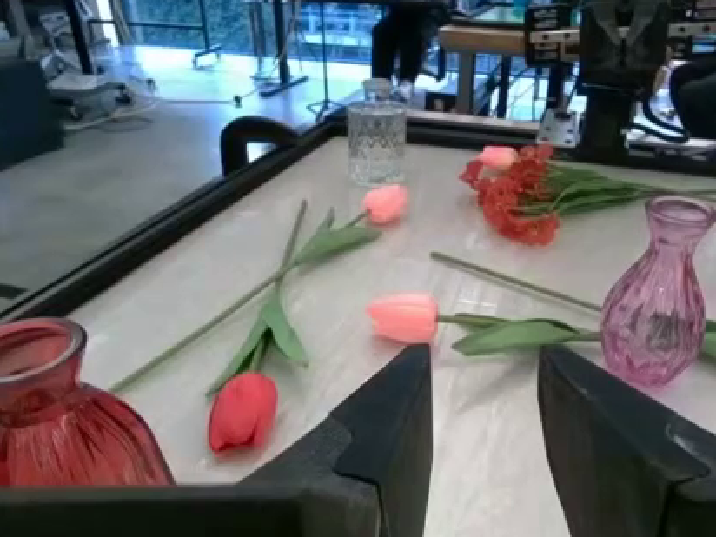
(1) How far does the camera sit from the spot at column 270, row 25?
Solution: The spot at column 270, row 25 sits about 4.920 m away.
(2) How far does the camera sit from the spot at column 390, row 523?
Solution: The spot at column 390, row 523 sits about 0.062 m away.
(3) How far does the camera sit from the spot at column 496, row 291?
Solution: The spot at column 496, row 291 sits about 0.428 m away.
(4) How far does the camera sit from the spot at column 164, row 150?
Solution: The spot at column 164, row 150 sits about 3.557 m away.
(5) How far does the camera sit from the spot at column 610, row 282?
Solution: The spot at column 610, row 282 sits about 0.433 m away.
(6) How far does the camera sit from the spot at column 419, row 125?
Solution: The spot at column 419, row 125 sits about 0.806 m away.
